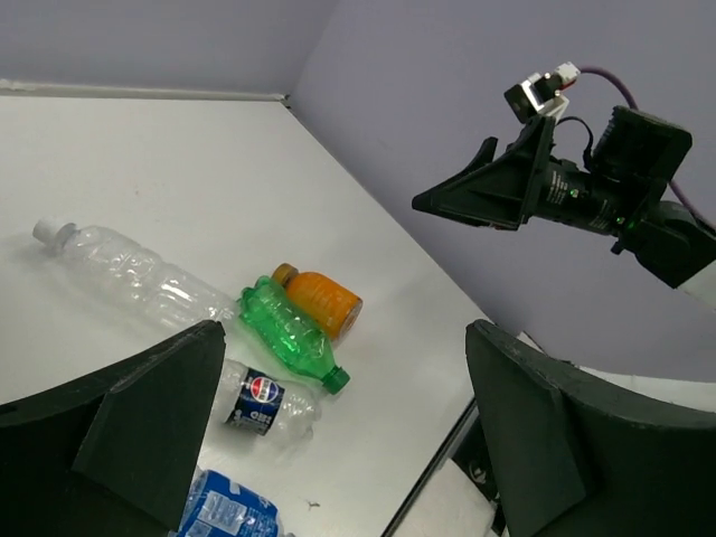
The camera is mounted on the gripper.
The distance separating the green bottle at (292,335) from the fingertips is 36 cm.
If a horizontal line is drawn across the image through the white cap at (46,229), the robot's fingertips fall below it.
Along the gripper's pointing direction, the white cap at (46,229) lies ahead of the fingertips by 23 cm.
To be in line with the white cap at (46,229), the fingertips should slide 31 cm left.
